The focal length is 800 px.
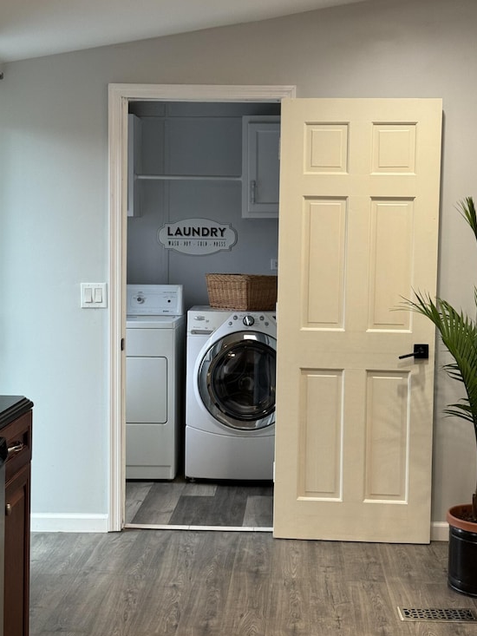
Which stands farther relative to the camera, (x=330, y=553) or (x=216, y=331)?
(x=216, y=331)

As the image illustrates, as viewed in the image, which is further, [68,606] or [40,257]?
[40,257]

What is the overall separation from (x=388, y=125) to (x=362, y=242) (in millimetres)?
553

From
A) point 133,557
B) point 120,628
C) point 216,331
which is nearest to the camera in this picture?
point 120,628

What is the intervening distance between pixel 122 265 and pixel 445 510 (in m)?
1.97

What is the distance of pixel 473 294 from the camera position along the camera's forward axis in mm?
3776

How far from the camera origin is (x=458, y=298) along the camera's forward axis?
12.4 feet

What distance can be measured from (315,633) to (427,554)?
1031 millimetres

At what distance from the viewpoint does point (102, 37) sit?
367 cm

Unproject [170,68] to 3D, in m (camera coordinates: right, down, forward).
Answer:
(-0.32, -1.19, 3.81)

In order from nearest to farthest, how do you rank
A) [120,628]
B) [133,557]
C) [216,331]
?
[120,628] < [133,557] < [216,331]

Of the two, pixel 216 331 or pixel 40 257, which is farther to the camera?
pixel 216 331

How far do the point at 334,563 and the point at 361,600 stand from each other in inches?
16.5

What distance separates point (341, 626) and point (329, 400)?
1.16 meters

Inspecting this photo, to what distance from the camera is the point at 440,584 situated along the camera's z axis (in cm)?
330

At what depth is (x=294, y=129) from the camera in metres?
3.71

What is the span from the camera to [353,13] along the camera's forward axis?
3.75m

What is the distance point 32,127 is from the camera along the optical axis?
12.7 ft

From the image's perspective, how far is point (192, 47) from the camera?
12.5 ft

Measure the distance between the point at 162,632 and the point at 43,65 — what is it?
8.63 feet

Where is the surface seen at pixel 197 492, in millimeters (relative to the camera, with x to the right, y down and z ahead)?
(-244, 1033, 4721)

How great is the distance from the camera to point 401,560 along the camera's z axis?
358 centimetres

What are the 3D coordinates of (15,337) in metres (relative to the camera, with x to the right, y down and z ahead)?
(-1.10, 0.10, 3.93)
